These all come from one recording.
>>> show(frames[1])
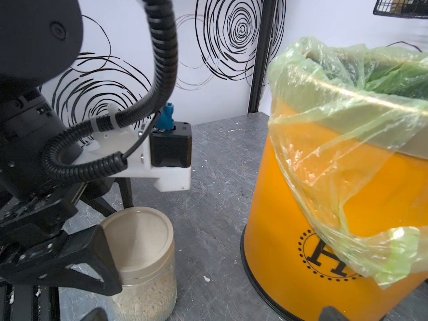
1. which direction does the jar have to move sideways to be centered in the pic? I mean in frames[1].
right
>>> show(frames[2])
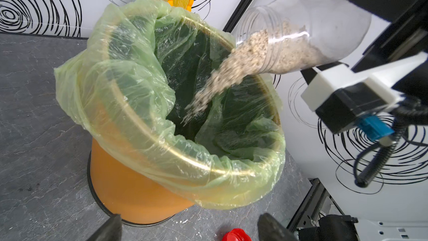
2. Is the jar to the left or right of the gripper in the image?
right
